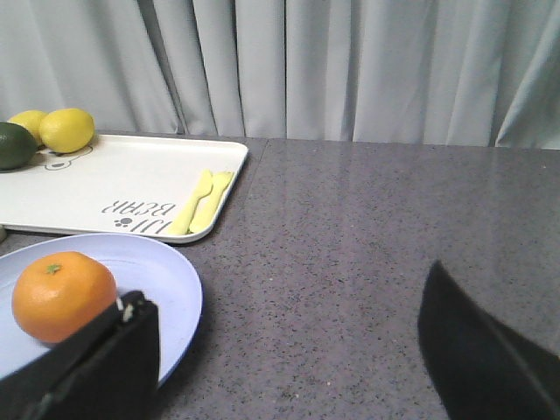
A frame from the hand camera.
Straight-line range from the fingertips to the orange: 26.7 centimetres.
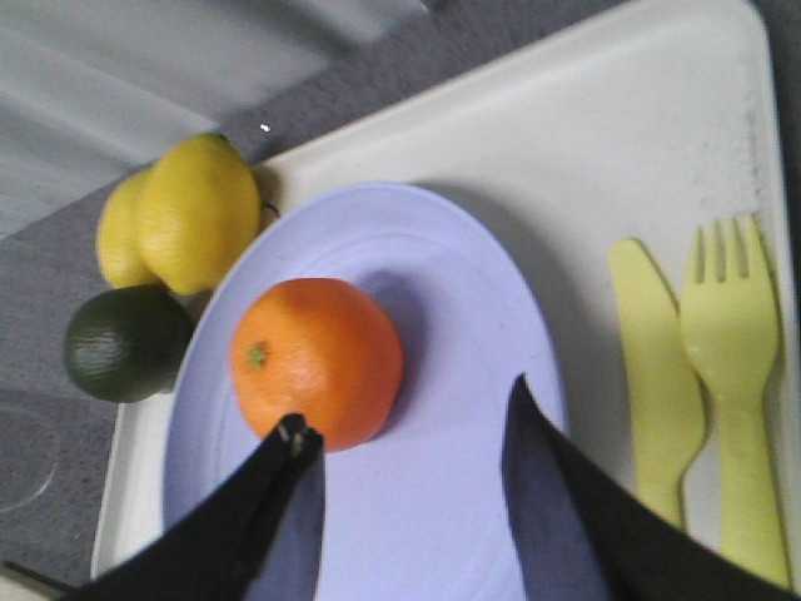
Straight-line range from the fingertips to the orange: 11.0 centimetres.
